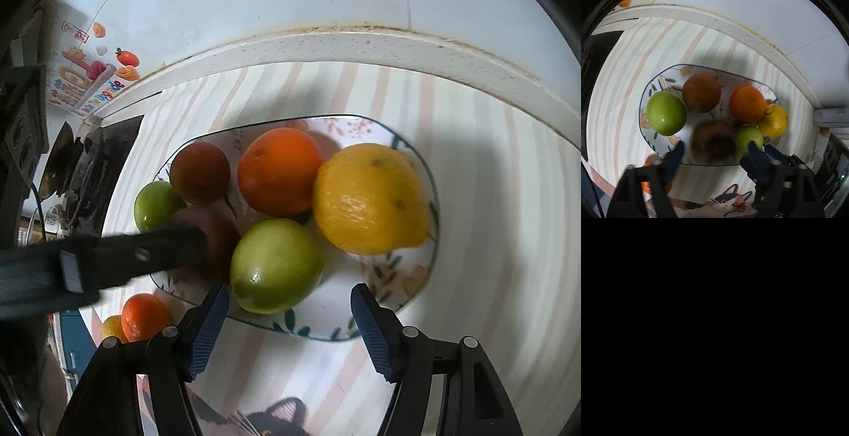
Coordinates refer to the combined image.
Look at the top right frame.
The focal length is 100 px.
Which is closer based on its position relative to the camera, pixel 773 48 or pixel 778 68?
pixel 773 48

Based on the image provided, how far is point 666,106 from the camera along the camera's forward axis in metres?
0.113

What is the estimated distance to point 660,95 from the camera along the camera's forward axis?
11.4 cm

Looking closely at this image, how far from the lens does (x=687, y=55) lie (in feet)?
0.573

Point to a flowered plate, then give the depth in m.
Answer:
(659, 80), 0.141 m

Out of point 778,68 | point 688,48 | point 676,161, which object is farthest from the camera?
point 778,68

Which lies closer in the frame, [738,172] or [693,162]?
[693,162]

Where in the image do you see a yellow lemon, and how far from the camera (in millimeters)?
(773, 120), 152 millimeters

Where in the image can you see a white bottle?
(830, 115)

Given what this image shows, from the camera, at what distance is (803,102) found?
276mm

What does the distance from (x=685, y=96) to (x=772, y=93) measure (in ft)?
0.569

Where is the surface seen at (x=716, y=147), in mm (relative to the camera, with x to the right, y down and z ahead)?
(1, 38, 112)

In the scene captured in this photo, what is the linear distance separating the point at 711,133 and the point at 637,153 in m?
0.159

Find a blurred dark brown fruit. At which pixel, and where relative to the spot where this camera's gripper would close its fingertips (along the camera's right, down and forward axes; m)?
(713, 141), offset (-0.002, -0.003, -0.017)

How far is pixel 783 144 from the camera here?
24.1 centimetres

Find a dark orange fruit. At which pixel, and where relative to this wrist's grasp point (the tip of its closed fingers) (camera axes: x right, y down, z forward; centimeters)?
(701, 93), offset (-1.7, -6.0, -0.7)

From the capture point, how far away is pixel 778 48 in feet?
0.596

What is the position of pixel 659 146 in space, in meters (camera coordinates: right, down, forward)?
(-0.089, 0.052, 0.140)

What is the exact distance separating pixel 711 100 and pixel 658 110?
0.068m

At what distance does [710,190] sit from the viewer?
0.183m

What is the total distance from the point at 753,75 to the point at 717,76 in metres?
0.099

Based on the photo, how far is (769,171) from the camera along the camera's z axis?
0.211ft
